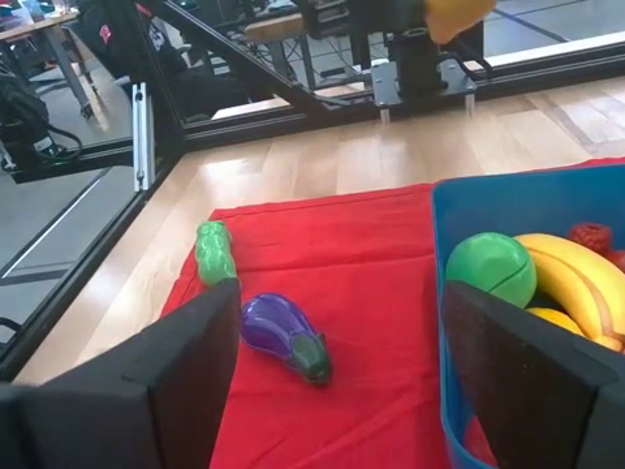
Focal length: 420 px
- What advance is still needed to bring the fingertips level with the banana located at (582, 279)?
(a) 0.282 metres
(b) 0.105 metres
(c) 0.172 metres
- (b) 0.105 metres
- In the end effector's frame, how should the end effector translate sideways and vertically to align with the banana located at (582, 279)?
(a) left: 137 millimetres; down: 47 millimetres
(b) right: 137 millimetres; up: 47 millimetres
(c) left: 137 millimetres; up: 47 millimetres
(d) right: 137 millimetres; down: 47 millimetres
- (d) right: 137 millimetres; down: 47 millimetres
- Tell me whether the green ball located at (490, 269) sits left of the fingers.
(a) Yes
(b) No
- (b) No
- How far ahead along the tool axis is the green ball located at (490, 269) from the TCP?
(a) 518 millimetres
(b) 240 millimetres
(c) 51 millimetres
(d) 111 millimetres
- (d) 111 millimetres
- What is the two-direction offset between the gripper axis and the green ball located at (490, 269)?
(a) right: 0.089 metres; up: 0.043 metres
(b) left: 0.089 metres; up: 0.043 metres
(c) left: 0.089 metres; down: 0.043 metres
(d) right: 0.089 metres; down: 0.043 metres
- (d) right: 0.089 metres; down: 0.043 metres
